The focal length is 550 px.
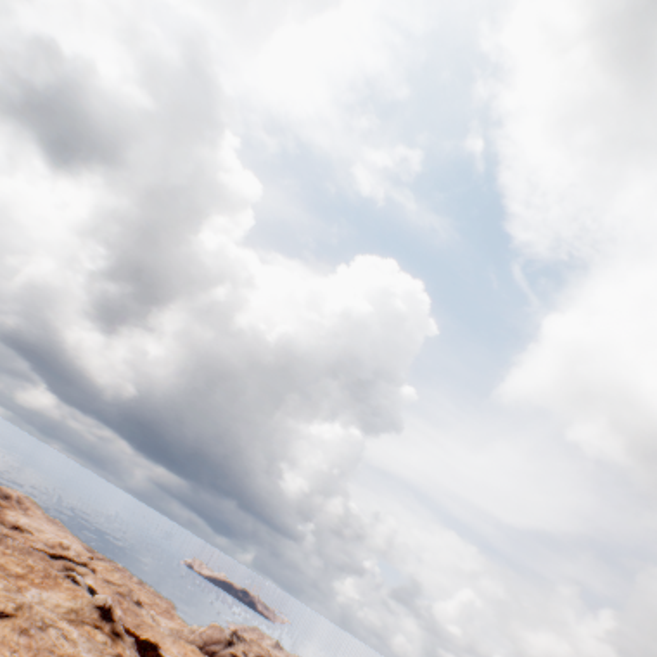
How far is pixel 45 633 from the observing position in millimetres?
45196

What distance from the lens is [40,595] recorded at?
57.6 metres

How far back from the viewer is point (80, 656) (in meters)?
46.0

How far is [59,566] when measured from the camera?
6936 cm

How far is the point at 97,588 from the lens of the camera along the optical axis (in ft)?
225

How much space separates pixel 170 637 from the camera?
78357 mm

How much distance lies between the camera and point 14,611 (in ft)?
144

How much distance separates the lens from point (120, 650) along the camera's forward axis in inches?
2250

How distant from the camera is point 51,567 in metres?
64.7
